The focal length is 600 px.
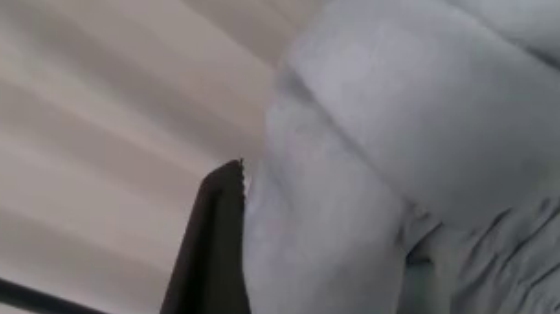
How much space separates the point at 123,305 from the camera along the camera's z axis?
4.369ft

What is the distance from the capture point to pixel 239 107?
138.5 centimetres

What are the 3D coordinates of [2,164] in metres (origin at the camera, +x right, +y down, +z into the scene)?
(-0.538, 0.014, 1.097)

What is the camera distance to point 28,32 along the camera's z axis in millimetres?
1035

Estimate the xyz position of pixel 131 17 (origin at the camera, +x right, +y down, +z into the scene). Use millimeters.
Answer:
(-291, -270, 1148)

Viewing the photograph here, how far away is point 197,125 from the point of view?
1316mm

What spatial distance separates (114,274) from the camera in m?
1.34

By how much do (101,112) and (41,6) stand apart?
0.24 metres

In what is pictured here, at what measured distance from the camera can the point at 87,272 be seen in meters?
1.29

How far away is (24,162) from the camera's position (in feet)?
3.68

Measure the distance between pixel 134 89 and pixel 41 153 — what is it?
230 mm

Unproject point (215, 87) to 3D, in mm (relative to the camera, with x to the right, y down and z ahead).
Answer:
(-145, -152, 1325)

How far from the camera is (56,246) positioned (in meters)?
1.23

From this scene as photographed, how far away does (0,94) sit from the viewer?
1.05 m
